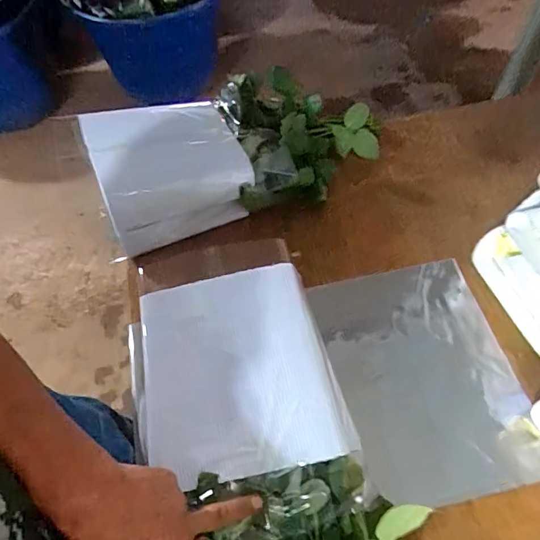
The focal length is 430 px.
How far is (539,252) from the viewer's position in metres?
0.585

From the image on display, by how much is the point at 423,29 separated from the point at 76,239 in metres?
1.457

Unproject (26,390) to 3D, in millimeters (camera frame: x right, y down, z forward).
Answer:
(-189, 94, 334)

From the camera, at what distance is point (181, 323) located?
0.486 meters

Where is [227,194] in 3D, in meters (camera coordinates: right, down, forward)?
(-0.063, -0.111, 0.635)

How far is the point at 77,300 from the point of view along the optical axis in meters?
1.469

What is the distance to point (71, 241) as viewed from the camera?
5.154 ft

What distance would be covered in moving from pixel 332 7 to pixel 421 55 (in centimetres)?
43.0

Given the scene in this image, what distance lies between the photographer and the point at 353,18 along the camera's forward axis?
1.423 m

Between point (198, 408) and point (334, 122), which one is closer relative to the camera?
point (198, 408)

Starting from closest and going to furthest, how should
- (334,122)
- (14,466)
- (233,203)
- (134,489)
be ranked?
1. (14,466)
2. (134,489)
3. (233,203)
4. (334,122)

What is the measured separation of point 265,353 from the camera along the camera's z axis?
458mm

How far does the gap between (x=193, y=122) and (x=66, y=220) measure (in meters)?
1.114

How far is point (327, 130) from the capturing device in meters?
0.754

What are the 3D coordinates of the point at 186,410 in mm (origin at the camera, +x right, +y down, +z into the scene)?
(-91, 153, 469)

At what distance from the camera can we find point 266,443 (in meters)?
0.441

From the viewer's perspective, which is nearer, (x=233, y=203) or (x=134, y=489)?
(x=134, y=489)

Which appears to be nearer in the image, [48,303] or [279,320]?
[279,320]

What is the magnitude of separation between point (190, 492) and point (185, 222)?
37.9 cm

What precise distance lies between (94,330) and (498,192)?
1.220 m

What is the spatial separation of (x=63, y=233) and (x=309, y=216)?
1.203 metres

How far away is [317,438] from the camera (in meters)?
0.435

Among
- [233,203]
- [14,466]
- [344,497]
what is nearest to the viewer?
[14,466]
